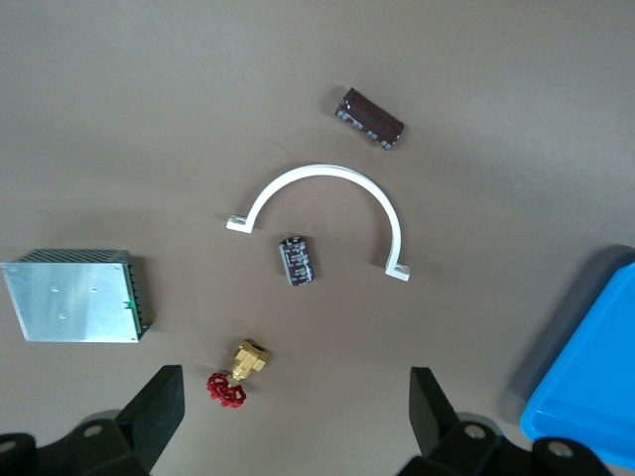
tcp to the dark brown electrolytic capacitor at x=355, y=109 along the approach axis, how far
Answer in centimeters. Around 20.0 cm forward.
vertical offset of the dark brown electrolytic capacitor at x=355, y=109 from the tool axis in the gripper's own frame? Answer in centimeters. Move 16.6 cm up.
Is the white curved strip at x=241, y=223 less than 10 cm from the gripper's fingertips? No
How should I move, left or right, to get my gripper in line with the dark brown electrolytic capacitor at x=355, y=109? Right.
